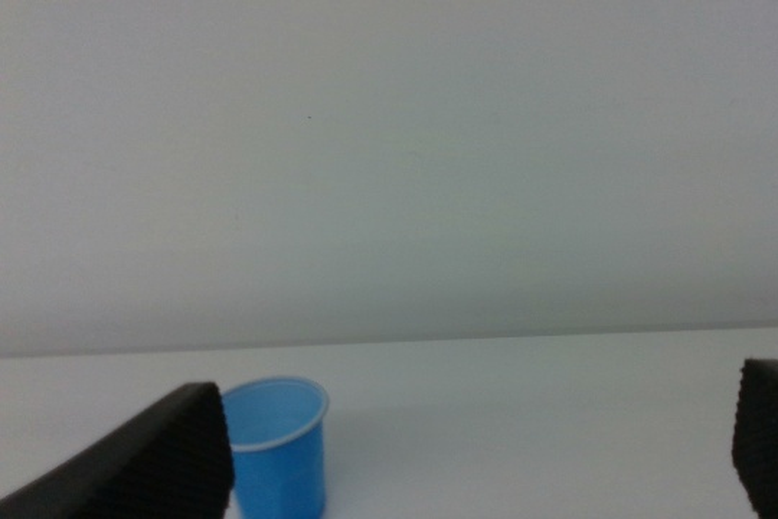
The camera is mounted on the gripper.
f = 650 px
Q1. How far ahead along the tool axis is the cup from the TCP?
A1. around 0.236 m

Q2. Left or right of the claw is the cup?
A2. left

